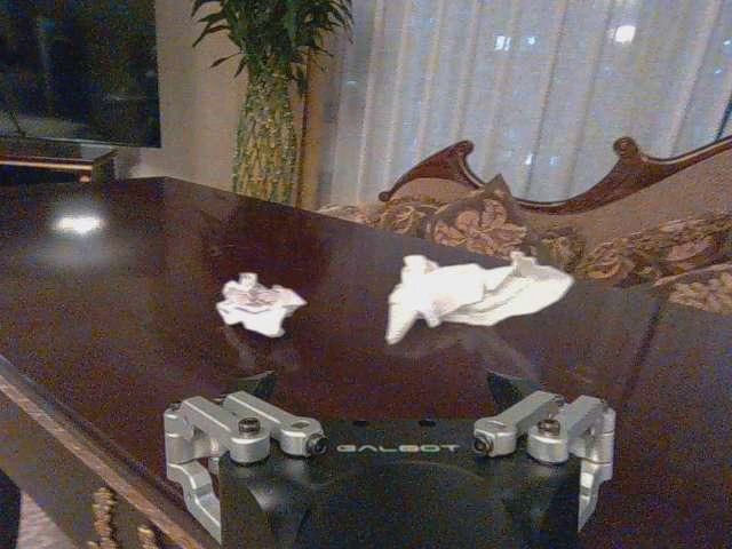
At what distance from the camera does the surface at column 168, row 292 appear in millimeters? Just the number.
354

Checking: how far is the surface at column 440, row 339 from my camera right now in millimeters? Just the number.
325

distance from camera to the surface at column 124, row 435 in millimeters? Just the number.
204

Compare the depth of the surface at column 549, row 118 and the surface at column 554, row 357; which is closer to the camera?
surface at column 554, row 357

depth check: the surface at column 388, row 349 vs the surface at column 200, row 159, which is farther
surface at column 200, row 159

